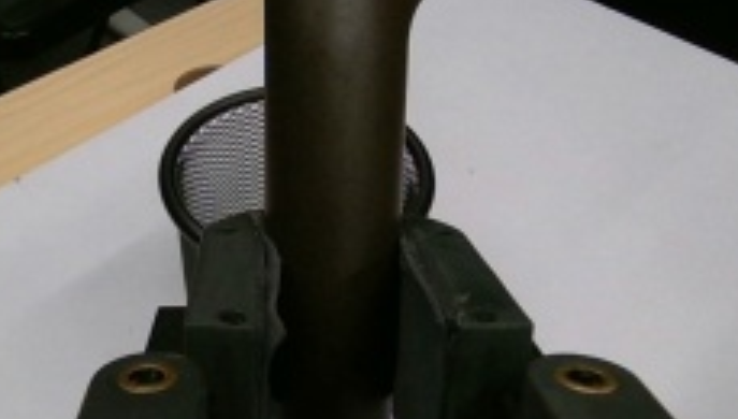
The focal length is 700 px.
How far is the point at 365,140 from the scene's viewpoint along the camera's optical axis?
79 mm

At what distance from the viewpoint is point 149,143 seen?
37.8cm

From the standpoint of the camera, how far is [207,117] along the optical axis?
0.813 feet

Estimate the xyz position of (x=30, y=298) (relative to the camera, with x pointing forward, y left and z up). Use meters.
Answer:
(0.298, 0.153, -0.039)

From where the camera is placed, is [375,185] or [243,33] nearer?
[375,185]

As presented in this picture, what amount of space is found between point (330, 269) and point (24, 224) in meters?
0.297

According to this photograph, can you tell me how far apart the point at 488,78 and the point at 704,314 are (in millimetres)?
191

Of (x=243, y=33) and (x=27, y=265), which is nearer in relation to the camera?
(x=27, y=265)

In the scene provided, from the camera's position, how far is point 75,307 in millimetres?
297

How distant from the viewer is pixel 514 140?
413 millimetres

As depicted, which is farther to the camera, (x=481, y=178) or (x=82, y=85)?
(x=82, y=85)

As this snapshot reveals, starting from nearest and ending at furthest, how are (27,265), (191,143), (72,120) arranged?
(191,143) → (27,265) → (72,120)

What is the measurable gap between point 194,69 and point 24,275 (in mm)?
210

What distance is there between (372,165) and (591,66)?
428 millimetres

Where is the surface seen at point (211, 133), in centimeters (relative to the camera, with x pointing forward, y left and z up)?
(25.0, 5.7, 2.7)

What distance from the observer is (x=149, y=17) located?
155.8 centimetres

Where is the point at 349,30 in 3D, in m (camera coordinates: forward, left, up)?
(0.078, 0.002, 0.019)

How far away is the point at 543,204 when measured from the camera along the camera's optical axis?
0.378m

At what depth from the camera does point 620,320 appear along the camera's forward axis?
0.330m

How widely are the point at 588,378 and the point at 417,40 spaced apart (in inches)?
16.50

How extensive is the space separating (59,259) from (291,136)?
27.5 centimetres

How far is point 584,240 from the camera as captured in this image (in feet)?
1.194

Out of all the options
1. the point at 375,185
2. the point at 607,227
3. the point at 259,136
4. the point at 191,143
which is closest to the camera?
the point at 375,185
